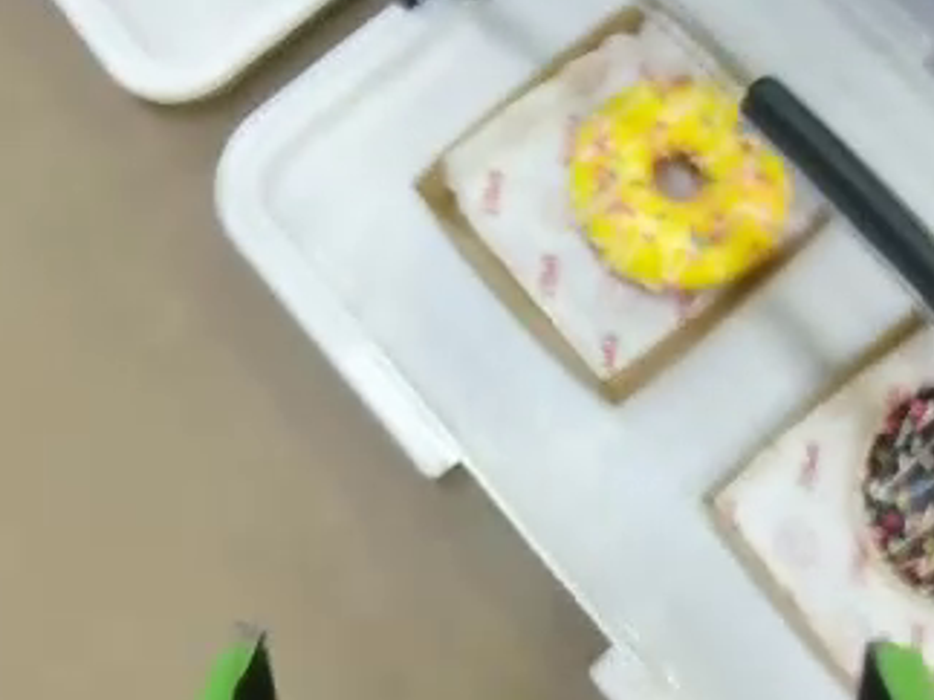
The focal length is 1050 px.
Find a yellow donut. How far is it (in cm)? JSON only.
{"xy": [683, 198], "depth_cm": 44.5}
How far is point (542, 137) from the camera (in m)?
0.464
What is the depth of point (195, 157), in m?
0.483
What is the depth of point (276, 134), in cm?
45.6
